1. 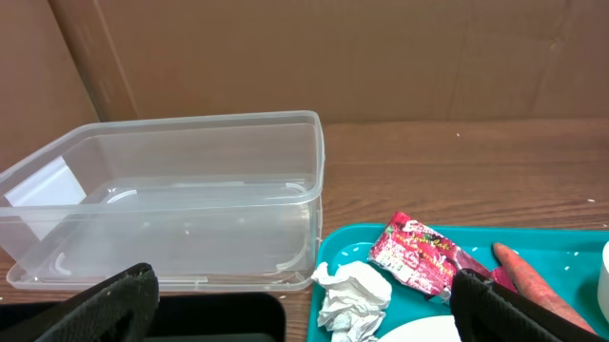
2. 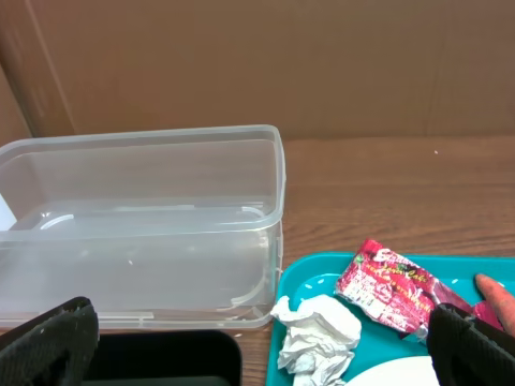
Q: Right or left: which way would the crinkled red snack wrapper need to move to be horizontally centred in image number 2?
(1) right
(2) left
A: 2
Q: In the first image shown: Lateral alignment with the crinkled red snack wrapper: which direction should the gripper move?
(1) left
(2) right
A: 2
